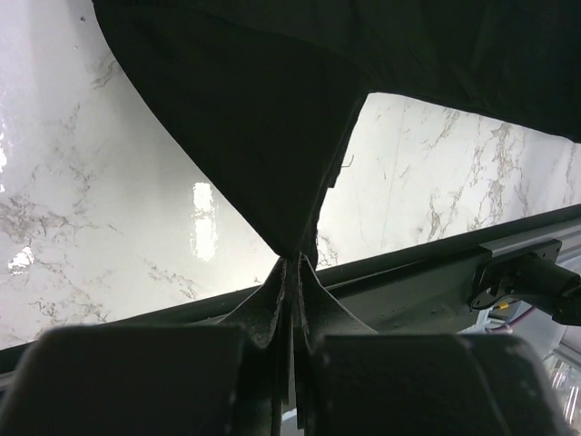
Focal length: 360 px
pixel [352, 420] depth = 2.9 cm
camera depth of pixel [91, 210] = 19.4 cm
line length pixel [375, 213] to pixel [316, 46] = 14.7 cm
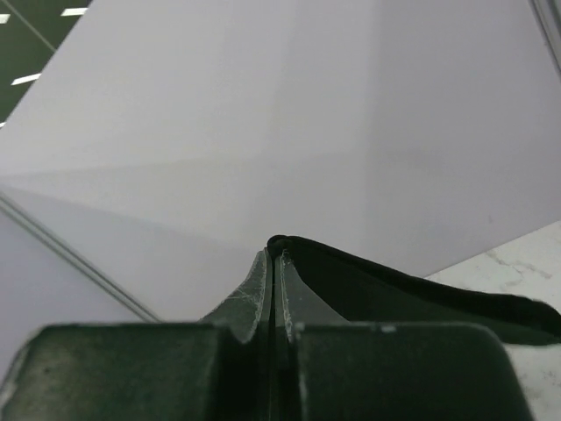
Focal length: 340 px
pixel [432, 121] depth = 66.5 cm
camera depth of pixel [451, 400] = 2.9 cm
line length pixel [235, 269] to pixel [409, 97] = 60.6 cm
